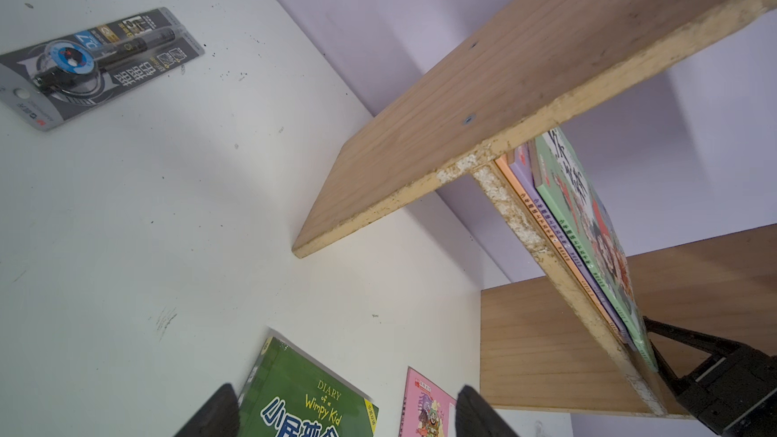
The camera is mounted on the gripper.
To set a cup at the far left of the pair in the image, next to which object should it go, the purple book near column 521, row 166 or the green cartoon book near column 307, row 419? the green cartoon book
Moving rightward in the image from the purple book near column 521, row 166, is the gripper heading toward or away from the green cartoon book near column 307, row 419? away from
